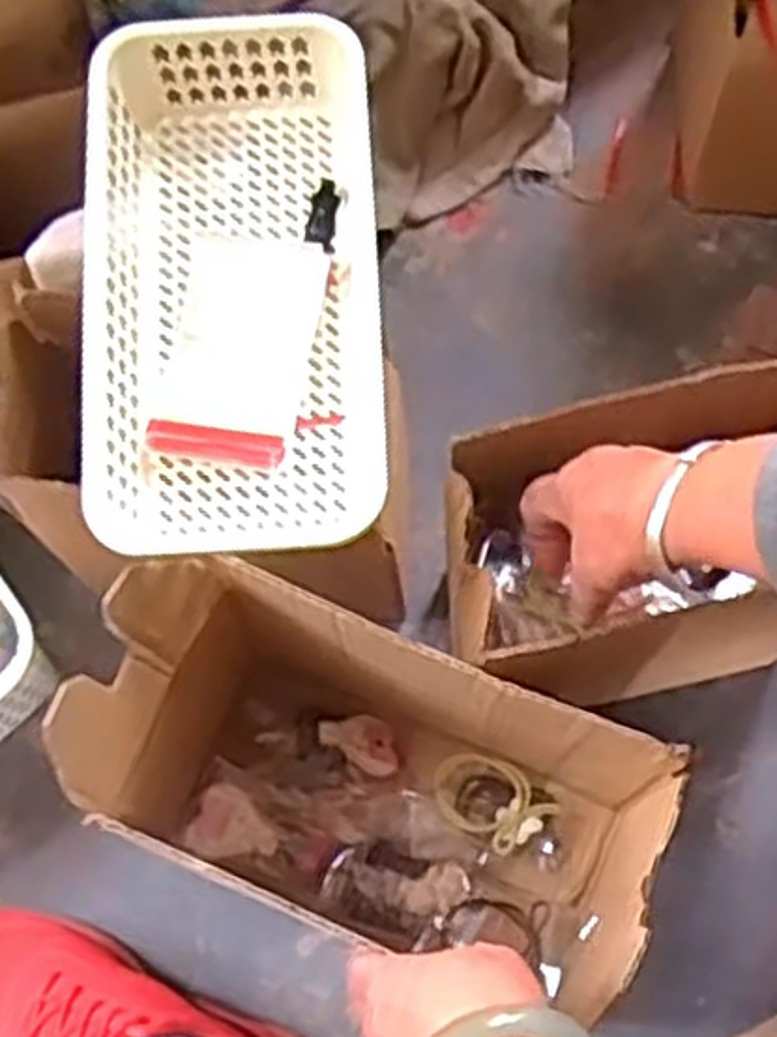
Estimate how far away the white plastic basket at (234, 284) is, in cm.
57.9
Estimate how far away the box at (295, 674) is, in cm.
61.1
